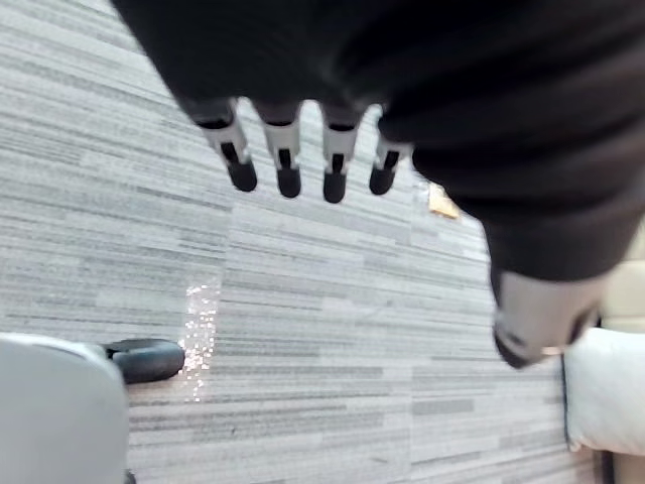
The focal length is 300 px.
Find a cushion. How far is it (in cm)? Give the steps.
Pixel: (606, 362)
Endpoints: (604, 329), (604, 449)
Apparent size = 449 - 329 = 120 px
Real size: about 37.5 cm
Distance = focal length * real size / apparent size = 300 * 37.5 / 120 = 93.8 cm
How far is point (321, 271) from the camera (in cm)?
72.6
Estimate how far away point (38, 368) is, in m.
0.213
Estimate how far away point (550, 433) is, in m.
0.957
